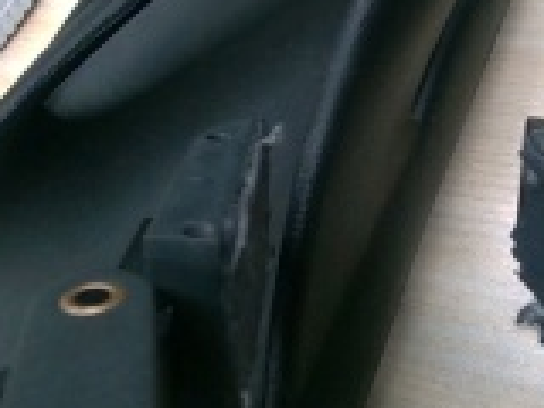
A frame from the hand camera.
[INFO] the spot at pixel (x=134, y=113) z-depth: 19.1 centimeters
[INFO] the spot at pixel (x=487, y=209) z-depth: 15.1 centimeters
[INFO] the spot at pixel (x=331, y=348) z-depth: 10.2 centimeters
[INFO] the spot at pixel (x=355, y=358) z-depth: 12.7 centimeters
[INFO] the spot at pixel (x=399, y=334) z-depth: 14.2 centimeters
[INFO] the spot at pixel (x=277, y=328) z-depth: 9.3 centimeters
